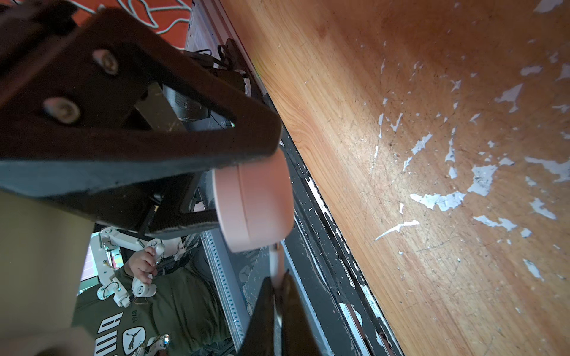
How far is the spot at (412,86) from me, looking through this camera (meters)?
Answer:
Depth: 0.180m.
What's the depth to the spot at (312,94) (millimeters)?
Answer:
Approximately 263mm.
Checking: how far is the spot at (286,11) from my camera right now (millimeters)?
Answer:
The depth is 276mm.
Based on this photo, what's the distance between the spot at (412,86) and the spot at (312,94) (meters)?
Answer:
Best guess: 0.116m.
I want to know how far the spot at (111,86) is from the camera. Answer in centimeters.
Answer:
Looks like 7.4cm.
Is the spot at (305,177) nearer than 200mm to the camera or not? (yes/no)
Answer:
No.
